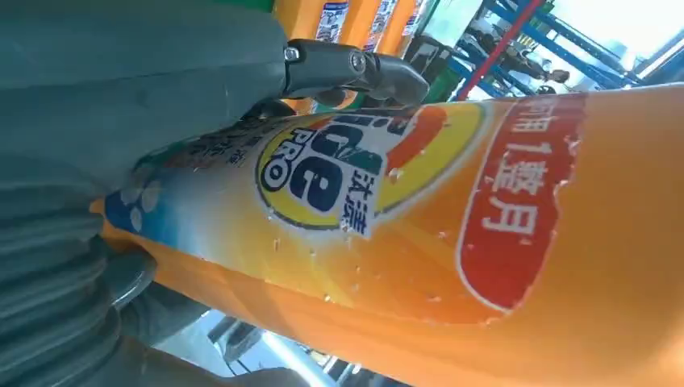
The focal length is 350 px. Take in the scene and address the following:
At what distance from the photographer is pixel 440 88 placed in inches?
93.20
